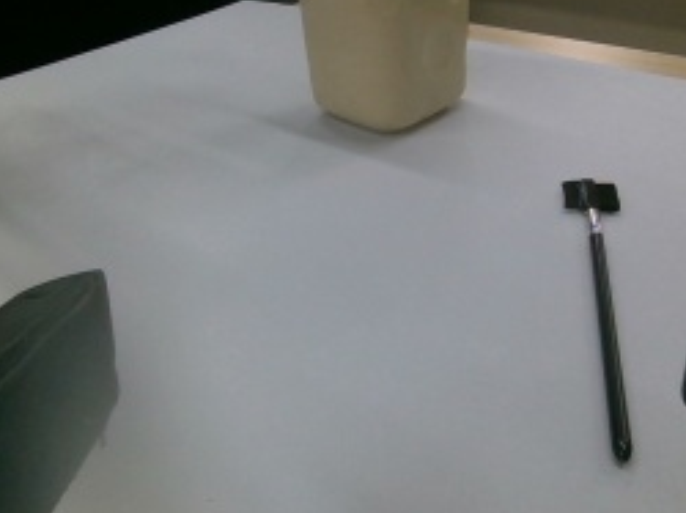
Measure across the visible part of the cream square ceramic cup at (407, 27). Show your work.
Real span ≈ 9.5 cm
Edge pixels: (305, 27), (465, 27)
Apparent span = 465 - 305 = 160 px
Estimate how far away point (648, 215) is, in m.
0.278
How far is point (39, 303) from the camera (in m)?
0.076
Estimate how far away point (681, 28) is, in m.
1.318
